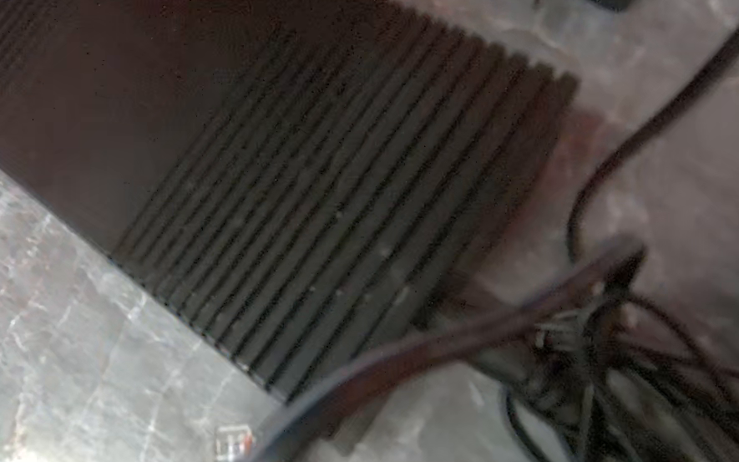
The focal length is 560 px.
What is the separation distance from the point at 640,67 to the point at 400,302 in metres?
0.075

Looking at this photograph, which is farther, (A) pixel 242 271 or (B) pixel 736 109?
(B) pixel 736 109

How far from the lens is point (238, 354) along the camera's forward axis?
8.8cm

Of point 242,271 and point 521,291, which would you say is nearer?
point 242,271

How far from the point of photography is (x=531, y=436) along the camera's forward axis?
0.107 metres

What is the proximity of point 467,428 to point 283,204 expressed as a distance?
51mm

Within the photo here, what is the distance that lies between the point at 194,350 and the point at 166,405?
0.041 feet

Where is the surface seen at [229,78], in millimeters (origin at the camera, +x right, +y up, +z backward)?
(-27, 27, -108)

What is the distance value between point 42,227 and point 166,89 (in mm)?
51

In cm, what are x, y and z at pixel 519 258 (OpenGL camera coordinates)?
(2.7, -0.6, -11.9)

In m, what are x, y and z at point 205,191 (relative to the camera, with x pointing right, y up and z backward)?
(-0.030, 0.007, -0.099)

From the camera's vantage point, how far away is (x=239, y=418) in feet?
0.357

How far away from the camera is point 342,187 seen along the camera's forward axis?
0.319 feet

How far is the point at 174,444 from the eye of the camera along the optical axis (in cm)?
10.7

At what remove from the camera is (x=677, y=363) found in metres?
0.109

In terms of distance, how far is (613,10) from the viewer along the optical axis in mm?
138

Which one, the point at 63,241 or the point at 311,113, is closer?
the point at 311,113

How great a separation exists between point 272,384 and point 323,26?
6.2 cm

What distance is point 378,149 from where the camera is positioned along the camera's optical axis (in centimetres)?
10.0

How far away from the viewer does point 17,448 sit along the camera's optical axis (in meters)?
0.107
